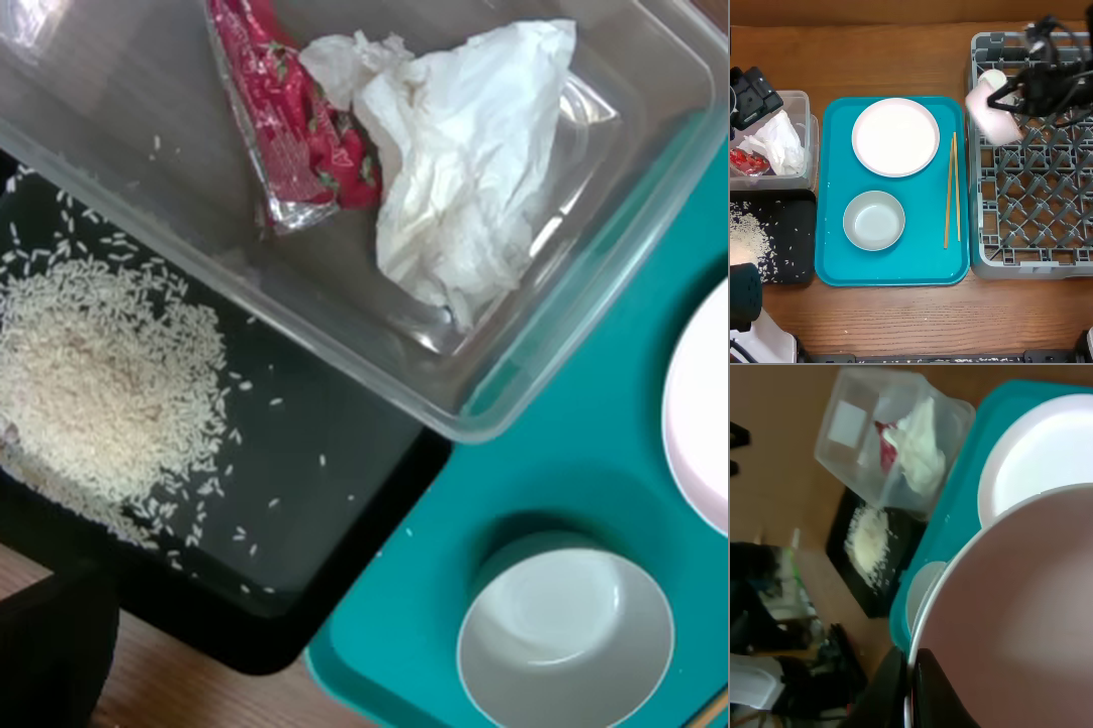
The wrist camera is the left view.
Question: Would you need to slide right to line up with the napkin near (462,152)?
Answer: Yes.

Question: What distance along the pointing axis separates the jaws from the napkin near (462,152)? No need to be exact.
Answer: Approx. 0.24 m.

